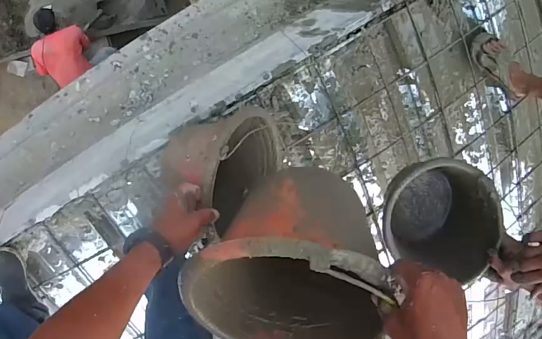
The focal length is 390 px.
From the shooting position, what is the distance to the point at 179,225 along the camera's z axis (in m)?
0.528

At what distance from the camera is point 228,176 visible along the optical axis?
0.872m

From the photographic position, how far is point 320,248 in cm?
39.0

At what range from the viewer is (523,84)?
0.949 metres

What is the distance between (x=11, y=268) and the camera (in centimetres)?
77.1

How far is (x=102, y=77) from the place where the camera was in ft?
3.551

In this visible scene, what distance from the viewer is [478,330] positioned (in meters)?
1.499

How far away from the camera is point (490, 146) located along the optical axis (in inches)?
44.97

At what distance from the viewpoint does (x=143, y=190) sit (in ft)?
3.007

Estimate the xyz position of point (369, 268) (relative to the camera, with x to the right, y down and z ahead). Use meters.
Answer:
(0.112, 0.106, 0.408)
